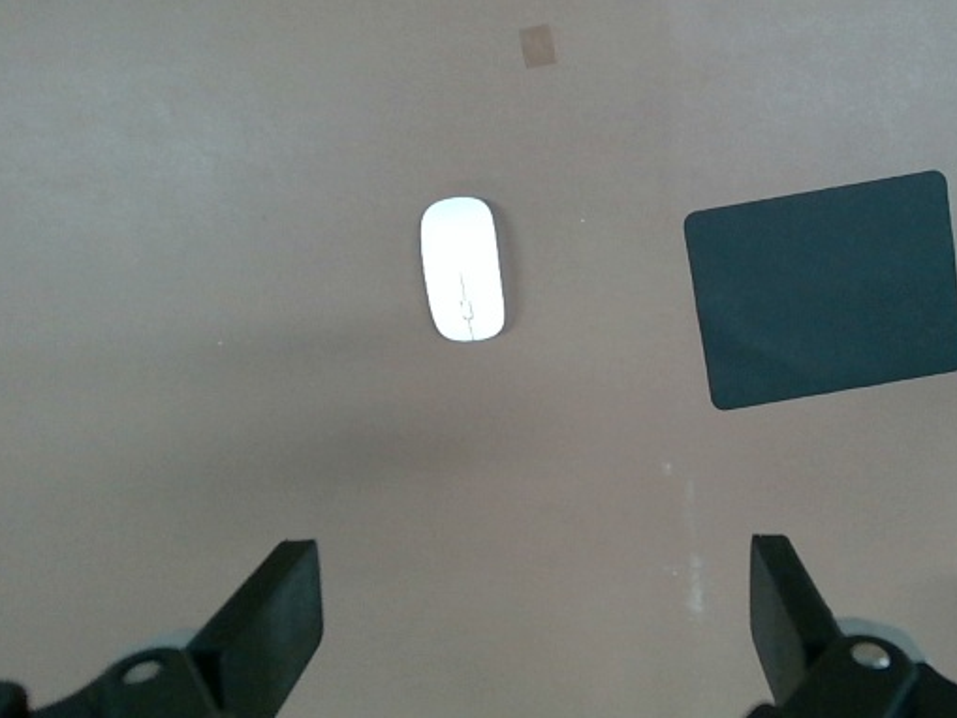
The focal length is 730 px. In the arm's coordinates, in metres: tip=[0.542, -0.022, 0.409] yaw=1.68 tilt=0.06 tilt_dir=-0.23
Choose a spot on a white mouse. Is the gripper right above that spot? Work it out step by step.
White mouse: pixel (459, 252)
Going straight down, the gripper lands at: (582, 280)
Error right in the picture: about -0.094 m
Error up in the picture: about 0.024 m
Picture right, in the arm's axes = (cos(yaw), sin(yaw)) = (cos(1.68), sin(1.68)) = (-0.109, 0.994)
Picture up, in the arm's axes = (-sin(yaw), cos(yaw)) = (-0.994, -0.109)
Move = error right * picture right + error up * picture up = -0.094 * (-0.109, 0.994) + 0.024 * (-0.994, -0.109) = (-0.014, -0.096) m
Goal = tip + move = (0.542, -0.022) + (-0.014, -0.096) = (0.528, -0.118) m
Distance to move = sqrt((-0.014)^2 + (-0.096)^2) = 0.097 m
Lined up (within 0.02 m)? 0.097 >= 0.02, so no
